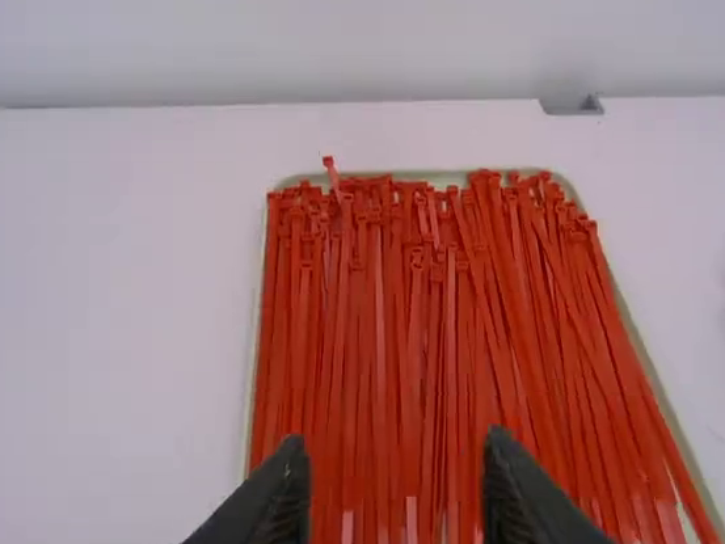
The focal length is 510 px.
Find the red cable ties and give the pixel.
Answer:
[422,332]

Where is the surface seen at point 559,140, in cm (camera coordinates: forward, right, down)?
(49.6, 19.6, -13.0)

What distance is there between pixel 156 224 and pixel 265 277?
11.5 cm

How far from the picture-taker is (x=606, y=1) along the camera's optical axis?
19.24 inches

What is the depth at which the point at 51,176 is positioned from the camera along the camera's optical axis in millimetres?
463

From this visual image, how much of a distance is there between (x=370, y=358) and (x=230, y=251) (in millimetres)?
148

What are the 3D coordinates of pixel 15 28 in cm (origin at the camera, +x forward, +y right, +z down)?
(49.3, -32.2, -22.7)

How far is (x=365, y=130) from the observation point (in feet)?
1.66

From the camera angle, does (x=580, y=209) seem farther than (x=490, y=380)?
Yes

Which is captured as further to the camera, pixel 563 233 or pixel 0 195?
pixel 0 195

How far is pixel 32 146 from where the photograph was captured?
1.612ft

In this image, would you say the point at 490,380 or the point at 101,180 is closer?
the point at 490,380

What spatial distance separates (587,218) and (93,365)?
39.2 centimetres

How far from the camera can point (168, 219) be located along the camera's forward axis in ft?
1.41

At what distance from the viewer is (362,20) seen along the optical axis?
49.7 centimetres

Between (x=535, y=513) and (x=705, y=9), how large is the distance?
0.62 meters

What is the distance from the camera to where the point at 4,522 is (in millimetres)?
287

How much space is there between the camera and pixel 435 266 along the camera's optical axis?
37.9 centimetres
